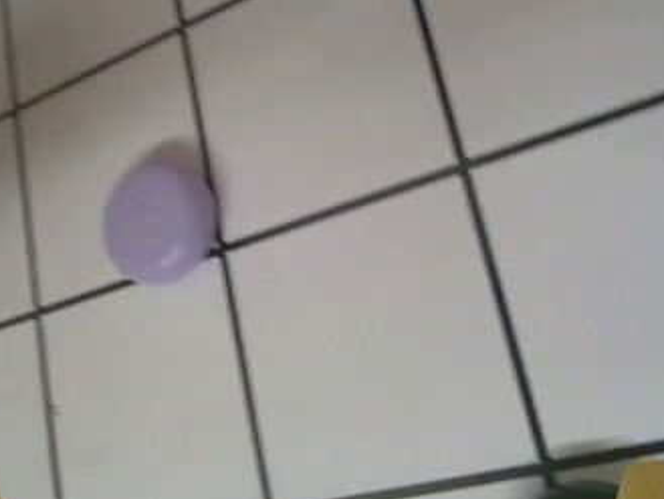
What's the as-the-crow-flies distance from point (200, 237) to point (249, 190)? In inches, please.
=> 1 inch.
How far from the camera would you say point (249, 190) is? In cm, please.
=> 31 centimeters.
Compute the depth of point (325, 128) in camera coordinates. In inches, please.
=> 12 inches.
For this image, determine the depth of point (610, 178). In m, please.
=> 0.25 meters.
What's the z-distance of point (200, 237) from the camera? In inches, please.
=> 12 inches.
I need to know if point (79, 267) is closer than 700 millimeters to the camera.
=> Yes.
